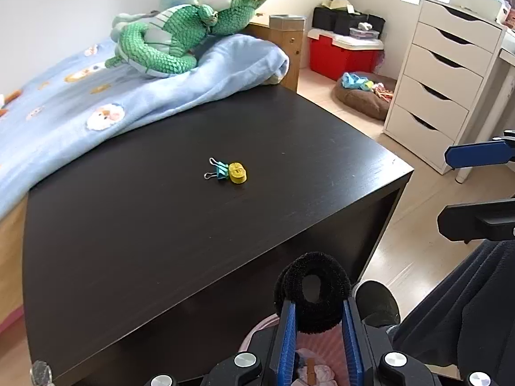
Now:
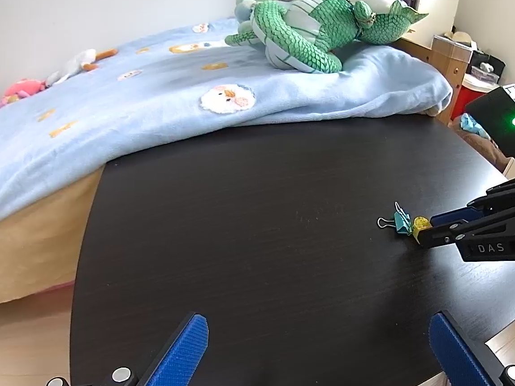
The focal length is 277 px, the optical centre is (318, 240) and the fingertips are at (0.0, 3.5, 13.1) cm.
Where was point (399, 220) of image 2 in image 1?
[218, 170]
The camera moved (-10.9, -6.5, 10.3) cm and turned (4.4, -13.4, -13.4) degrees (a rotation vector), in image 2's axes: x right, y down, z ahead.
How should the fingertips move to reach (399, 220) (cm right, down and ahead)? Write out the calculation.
Match in image 1: (218, 170)
Lens distortion: too large to triangulate
Depth ≈ 26.5 cm
Right of the camera ≈ 8.1 cm
Down from the camera ≈ -1.9 cm
From the fingertips = (right, down, depth) − fingertips = (8.1, -1.9, 26.5) − (0.0, 3.5, 13.1) = (8.1, -5.4, 13.4) cm
Between the fingers? no
